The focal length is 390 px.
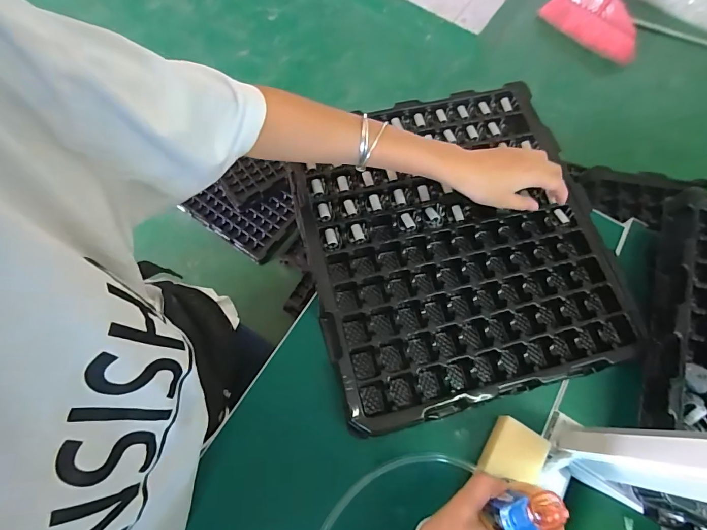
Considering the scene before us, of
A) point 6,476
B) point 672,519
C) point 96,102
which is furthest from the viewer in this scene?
point 672,519

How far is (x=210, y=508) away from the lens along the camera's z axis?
39.0cm

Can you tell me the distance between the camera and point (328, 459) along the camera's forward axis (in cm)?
41.0

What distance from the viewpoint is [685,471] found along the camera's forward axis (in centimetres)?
27.3

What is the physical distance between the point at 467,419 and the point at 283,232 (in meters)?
0.948

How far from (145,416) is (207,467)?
0.551ft

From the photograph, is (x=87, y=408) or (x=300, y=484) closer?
(x=87, y=408)

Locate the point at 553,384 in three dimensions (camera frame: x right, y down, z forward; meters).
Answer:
(0.228, 0.136, 0.446)

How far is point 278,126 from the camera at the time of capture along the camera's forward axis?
38.7cm

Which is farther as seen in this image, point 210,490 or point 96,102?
point 210,490

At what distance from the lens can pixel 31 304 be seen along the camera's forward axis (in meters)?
0.200

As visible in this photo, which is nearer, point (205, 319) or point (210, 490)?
point (210, 490)

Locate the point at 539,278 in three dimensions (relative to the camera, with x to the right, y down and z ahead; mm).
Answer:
(223, 16, 471)

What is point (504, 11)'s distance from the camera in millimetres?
1795

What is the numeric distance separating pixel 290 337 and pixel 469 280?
0.220 meters

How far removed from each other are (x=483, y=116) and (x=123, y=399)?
0.538 m

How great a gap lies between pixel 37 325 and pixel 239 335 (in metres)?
0.345

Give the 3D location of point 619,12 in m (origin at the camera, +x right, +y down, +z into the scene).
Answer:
(1.142, -1.083, 1.681)

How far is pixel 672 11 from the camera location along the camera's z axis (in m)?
1.776

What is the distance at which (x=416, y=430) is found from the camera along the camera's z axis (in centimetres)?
42.1

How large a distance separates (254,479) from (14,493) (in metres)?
0.247

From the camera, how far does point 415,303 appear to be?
44.9cm

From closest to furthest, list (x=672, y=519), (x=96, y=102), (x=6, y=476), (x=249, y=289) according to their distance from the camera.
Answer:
(x=6, y=476) < (x=96, y=102) < (x=672, y=519) < (x=249, y=289)
